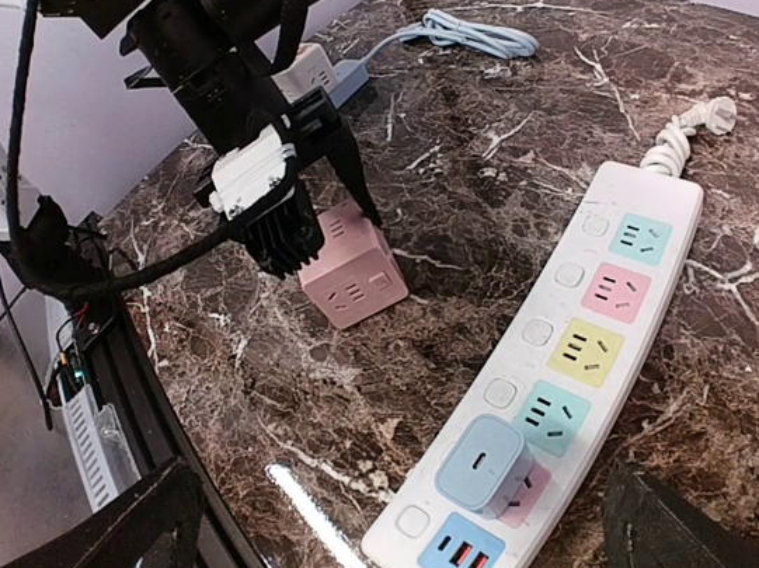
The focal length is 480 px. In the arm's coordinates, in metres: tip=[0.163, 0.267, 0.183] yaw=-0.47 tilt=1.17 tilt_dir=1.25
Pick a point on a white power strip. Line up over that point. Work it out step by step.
White power strip: pixel (584, 361)
Going straight down, the gripper lands at: (505, 541)
Gap right in the picture: about 0.052 m
Gap up in the picture: about 0.090 m
Picture right, in the arm's axes = (cos(yaw), sin(yaw)) = (cos(-0.47), sin(-0.47)) = (0.892, -0.453)
Picture up, in the arm's axes = (-sin(yaw), cos(yaw)) = (0.453, 0.892)
Move = gap right * picture right + gap up * picture up = 0.052 * (0.892, -0.453) + 0.090 * (0.453, 0.892) = (0.087, 0.057) m
New position = tip + move = (0.163, 0.267) + (0.087, 0.057) = (0.250, 0.324) m
Length of the move = sqrt(0.087^2 + 0.057^2) = 0.104 m
Lined up before the move (within 0.02 m)? 0.104 >= 0.02, so no
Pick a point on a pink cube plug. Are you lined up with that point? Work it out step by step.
Pink cube plug: pixel (352, 271)
Going straight down, the gripper lands at: (505, 541)
Gap right in the picture: about -0.080 m
Gap up in the picture: about 0.170 m
Picture right, in the arm's axes = (cos(yaw), sin(yaw)) = (cos(-0.47), sin(-0.47)) = (0.892, -0.453)
Picture up, in the arm's axes = (-sin(yaw), cos(yaw)) = (0.453, 0.892)
Move = gap right * picture right + gap up * picture up = -0.080 * (0.892, -0.453) + 0.170 * (0.453, 0.892) = (0.006, 0.188) m
New position = tip + move = (0.163, 0.267) + (0.006, 0.188) = (0.169, 0.455) m
Length of the move = sqrt(0.006^2 + 0.188^2) = 0.188 m
Lined up (within 0.02 m)? 0.188 >= 0.02, so no
